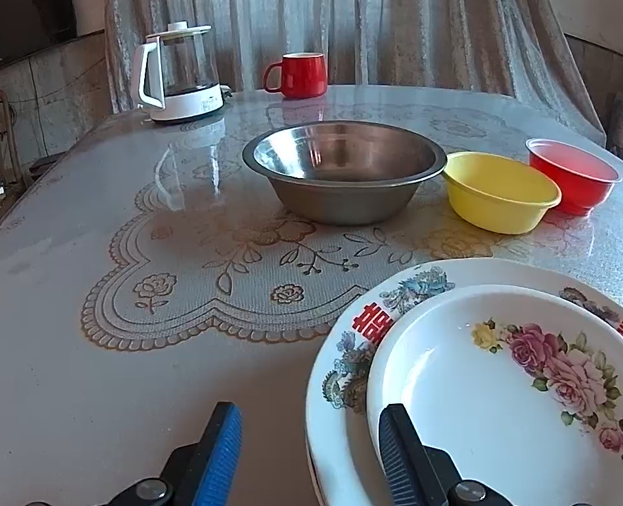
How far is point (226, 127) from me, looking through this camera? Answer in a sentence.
I'd estimate 595 mm.
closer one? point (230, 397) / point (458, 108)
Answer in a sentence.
Point (230, 397) is nearer the lens.
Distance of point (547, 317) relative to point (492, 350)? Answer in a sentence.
I get 38 mm.
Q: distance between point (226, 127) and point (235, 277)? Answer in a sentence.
They're about 390 mm apart.
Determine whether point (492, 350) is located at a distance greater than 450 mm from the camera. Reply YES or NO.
NO
